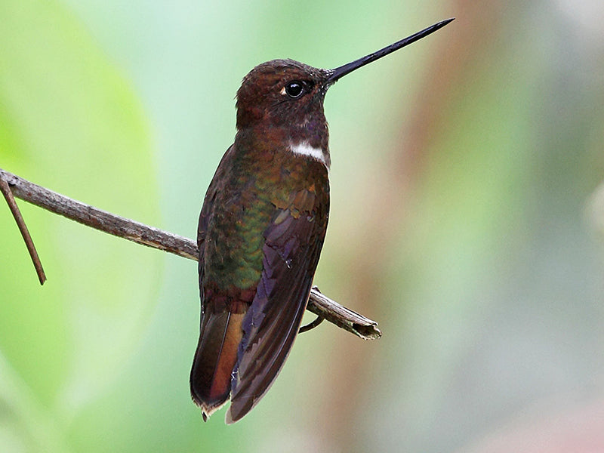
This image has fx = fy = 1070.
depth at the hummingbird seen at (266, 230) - 9.7 inches.
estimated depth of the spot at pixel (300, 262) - 9.7 inches.
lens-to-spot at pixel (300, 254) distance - 9.7 inches.
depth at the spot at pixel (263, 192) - 9.9 inches.
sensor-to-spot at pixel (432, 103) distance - 14.0 inches.
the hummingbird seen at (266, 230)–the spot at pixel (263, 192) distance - 0.4 inches.
